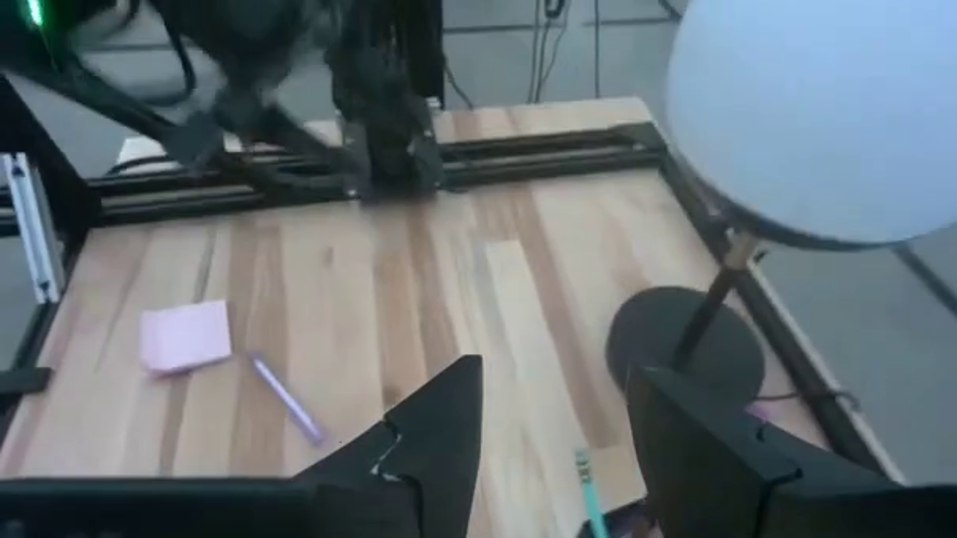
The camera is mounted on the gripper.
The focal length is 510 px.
how much to nudge the hand left or right for the teal pen
Answer in m. Just the number. Count right as positive.
0.046

Tell me how far into the scene the teal pen sits, measured from the camera. Answer in m. Just the number.
0.316

How far do you have to raise or lower the gripper, in its own frame, to point straight at the teal pen? Answer in m. Just the number. Positive means up.
-0.196

